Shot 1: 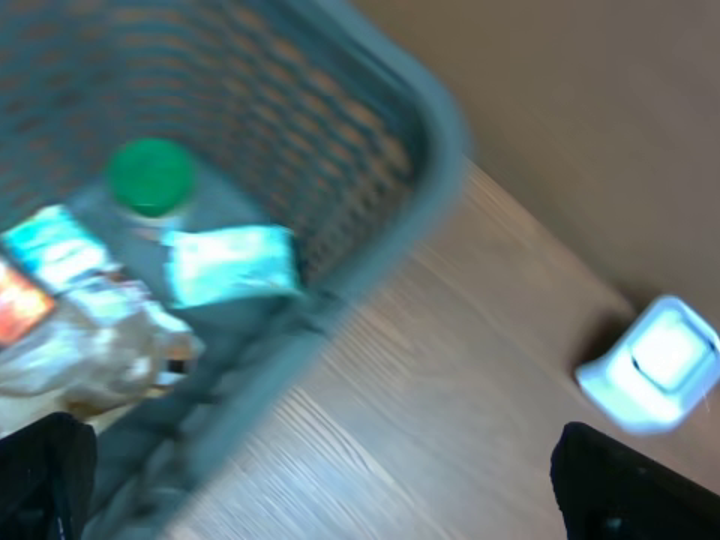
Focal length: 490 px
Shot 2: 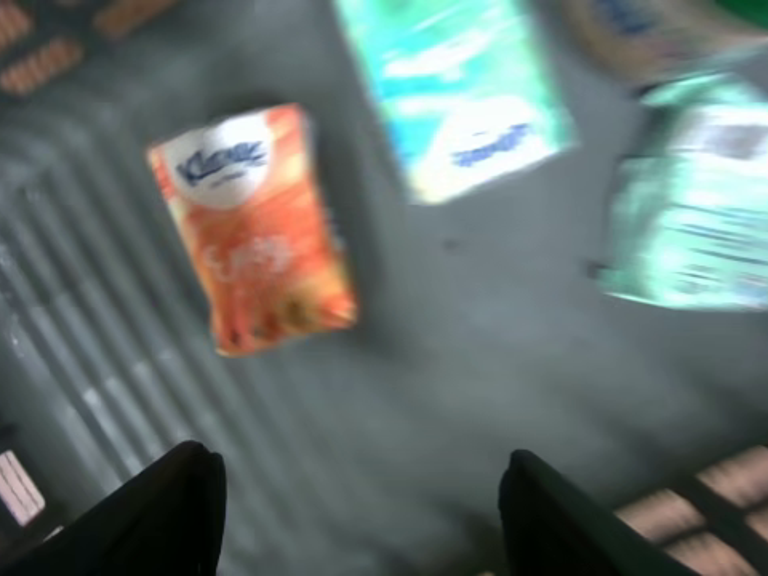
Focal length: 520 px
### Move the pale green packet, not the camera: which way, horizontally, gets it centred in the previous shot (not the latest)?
right

